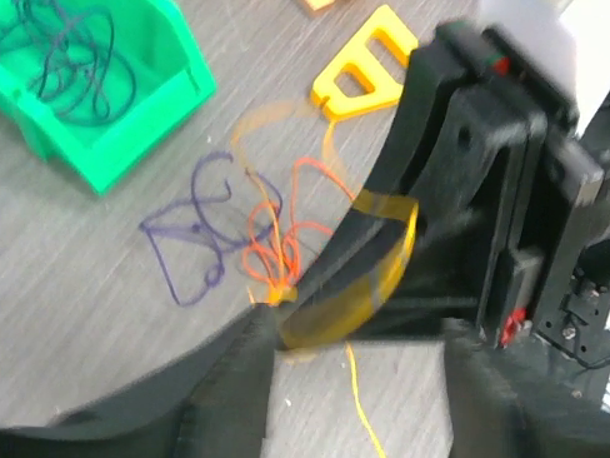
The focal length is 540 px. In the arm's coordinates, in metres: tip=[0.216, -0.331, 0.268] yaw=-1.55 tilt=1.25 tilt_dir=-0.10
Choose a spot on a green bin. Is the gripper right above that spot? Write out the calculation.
Green bin: at (46, 26)
Going straight down, the gripper lands at: (240, 408)
Gap right in the picture ≈ -0.167 m
Gap up in the picture ≈ 0.272 m
Picture right, in the arm's axes = (cos(yaw), sin(yaw)) = (cos(-1.55), sin(-1.55)) = (0.021, -1.000)
Picture up, in the arm's axes = (-sin(yaw), cos(yaw)) = (1.000, 0.021)
Move = gap right × picture right + gap up × picture up = -0.167 × (0.021, -1.000) + 0.272 × (1.000, 0.021) = (0.268, 0.173) m
Goal = tip + move = (0.216, -0.331) + (0.268, 0.173) = (0.484, -0.158) m
Length of the move = √(0.268² + 0.173²) = 0.319 m
Lined up (within 0.02 m)? 0.319 ≥ 0.02, so no
